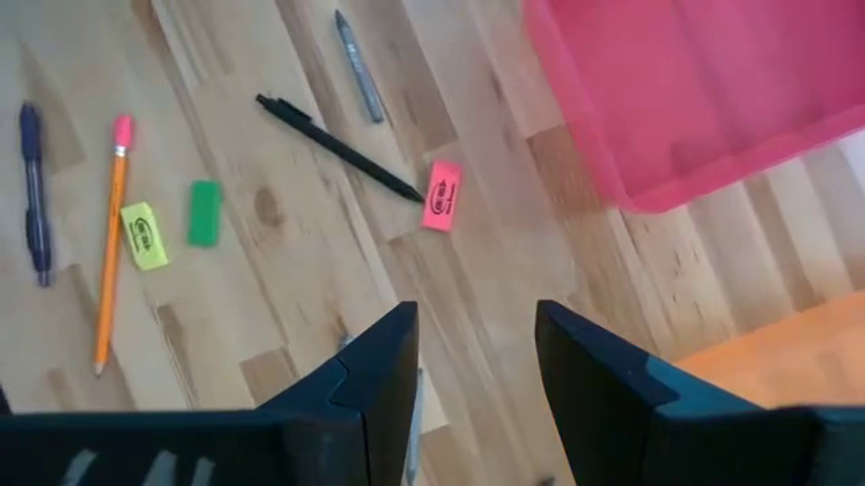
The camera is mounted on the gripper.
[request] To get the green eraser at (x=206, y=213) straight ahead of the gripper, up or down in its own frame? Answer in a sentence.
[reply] For pointing at the green eraser at (x=206, y=213), the required vertical shift in the end effector's frame is down.
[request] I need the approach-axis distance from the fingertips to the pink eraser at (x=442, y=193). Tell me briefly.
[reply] Around 21.6 cm forward.
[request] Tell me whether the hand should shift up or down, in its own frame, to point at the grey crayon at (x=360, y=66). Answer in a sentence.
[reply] In the gripper's own frame, pointing straight at the grey crayon at (x=360, y=66) requires the gripper to move up.
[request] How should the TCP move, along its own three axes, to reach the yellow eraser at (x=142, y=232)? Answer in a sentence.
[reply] It's 23.7 cm left, 5.2 cm down and 21.4 cm forward in the gripper's frame.
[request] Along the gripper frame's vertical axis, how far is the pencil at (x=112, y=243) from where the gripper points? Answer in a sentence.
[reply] The gripper's vertical error to the pencil at (x=112, y=243), expressed in its own frame, is 5.9 cm down.
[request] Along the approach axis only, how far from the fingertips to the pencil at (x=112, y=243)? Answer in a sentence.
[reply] The pencil at (x=112, y=243) is 21.0 cm ahead.
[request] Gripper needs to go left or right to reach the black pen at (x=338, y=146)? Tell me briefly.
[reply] The black pen at (x=338, y=146)? left.
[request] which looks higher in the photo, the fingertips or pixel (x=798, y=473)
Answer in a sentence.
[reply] The fingertips are higher in the photo.
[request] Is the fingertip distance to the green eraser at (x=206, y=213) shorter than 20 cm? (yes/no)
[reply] no
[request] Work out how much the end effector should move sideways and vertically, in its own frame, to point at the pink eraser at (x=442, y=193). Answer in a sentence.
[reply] Aligning the claw with the pink eraser at (x=442, y=193) in the gripper's own frame takes 1.0 cm left and 2.2 cm down.
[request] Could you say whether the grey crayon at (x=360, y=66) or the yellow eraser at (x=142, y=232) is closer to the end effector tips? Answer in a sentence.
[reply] The grey crayon is the closer one.
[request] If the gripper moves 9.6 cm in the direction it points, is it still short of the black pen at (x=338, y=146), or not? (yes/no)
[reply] yes
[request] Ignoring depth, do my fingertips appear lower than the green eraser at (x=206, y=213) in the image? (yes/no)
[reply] Yes.
